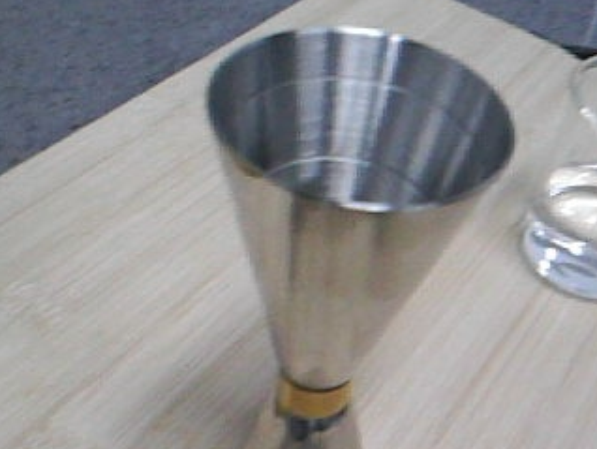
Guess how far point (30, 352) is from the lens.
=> ~245mm.
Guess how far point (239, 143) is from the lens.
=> ~150mm.
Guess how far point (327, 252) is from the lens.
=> ~134mm.
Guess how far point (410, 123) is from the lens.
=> ~162mm.
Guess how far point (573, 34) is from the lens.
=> ~451mm.
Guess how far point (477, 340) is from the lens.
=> ~265mm.
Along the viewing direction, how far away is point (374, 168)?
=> ~166mm.
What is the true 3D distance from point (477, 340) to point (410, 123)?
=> ~120mm.
